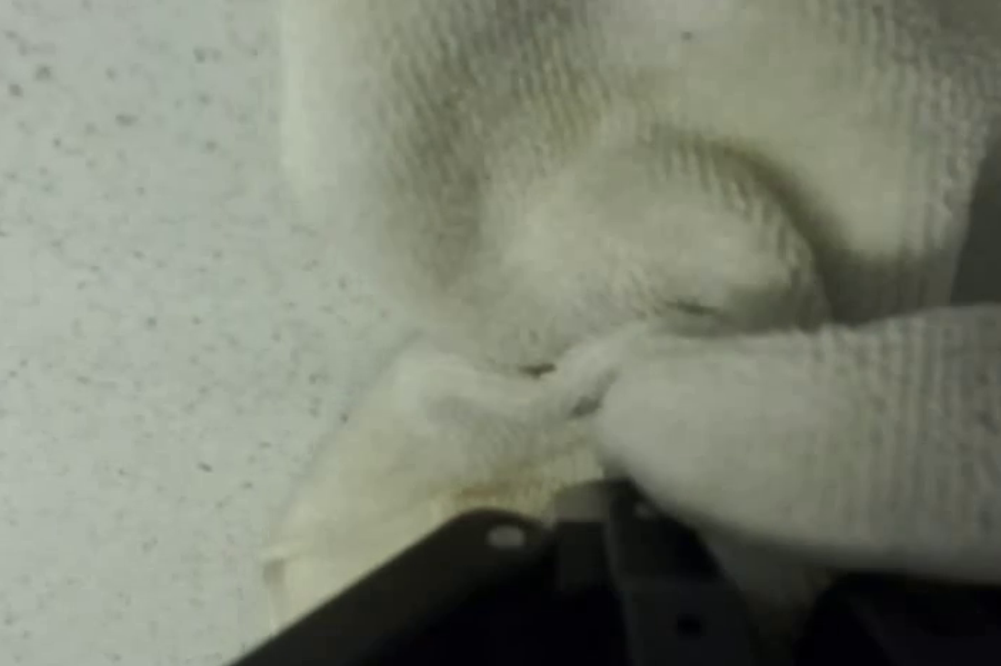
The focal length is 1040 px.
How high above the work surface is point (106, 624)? 0.0 cm
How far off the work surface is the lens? 14.0 cm
